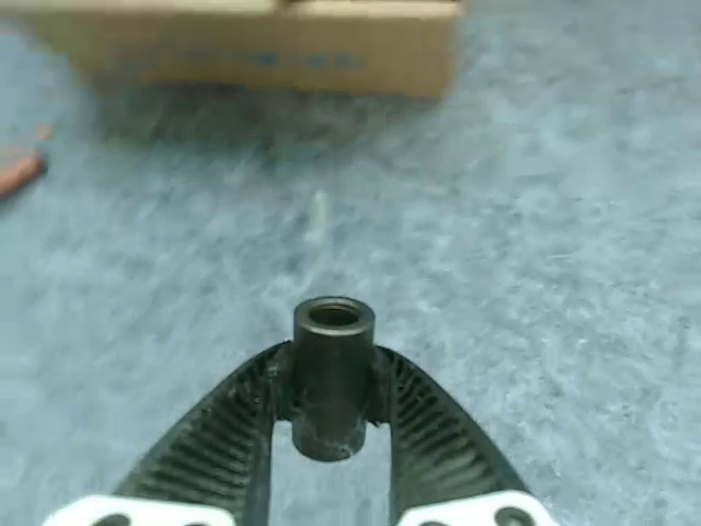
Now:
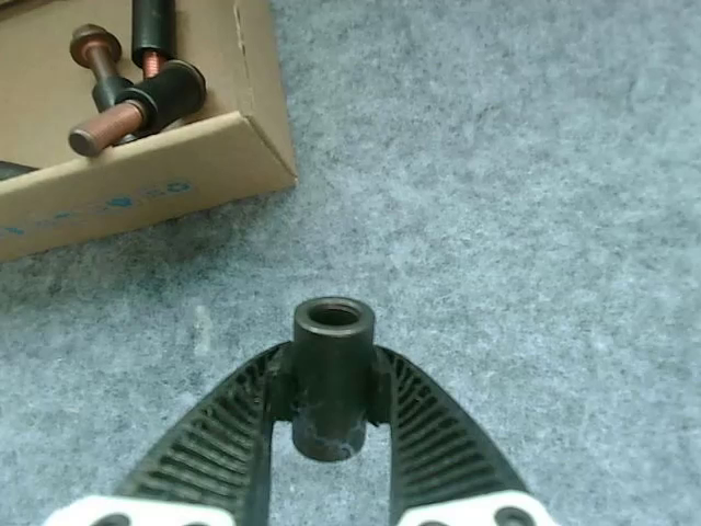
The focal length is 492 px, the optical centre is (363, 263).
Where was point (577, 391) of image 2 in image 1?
[658, 379]
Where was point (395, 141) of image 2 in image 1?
[559, 83]
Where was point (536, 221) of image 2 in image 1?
[674, 209]
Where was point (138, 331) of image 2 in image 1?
[242, 201]
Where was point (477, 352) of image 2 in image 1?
[575, 318]
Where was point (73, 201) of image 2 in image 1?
[227, 47]
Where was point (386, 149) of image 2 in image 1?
[547, 88]
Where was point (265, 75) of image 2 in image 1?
out of view
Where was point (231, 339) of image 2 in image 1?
[340, 234]
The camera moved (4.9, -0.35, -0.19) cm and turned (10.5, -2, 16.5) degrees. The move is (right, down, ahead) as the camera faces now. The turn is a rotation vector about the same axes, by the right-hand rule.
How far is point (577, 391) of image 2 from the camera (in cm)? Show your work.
Same point in image 1: (658, 379)
Lens distortion: small
Corrected for the turn = (658, 379) rotated by (-10.5, 2, -16.5) degrees = (732, 382)
Disparity in x = 732 - 577 = 155 px
Pixels from centre = 732 - 363 = 369 px
Depth = (focal length * move right - pixels from centre * move ahead) / disparity = (492 * 4.9 - 369 * (-0.19)) / 155 = (2410.8 - (-70.11)) / 155 = 2480.91 / 155 = 16.0 cm
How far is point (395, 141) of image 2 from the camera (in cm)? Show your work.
Same point in image 1: (559, 83)
Lens distortion: small
Corrected for the turn = (559, 83) rotated by (-10.5, 2, -16.5) degrees = (523, 130)
Disparity in x = 523 - 395 = 128 px
Pixels from centre = 523 - 363 = 160 px
Depth = (focal length * move right - pixels from centre * move ahead) / disparity = (492 * 4.9 - 160 * (-0.19)) / 128 = (2410.8 - (-30.4)) / 128 = 2441.2 / 128 = 19.1 cm
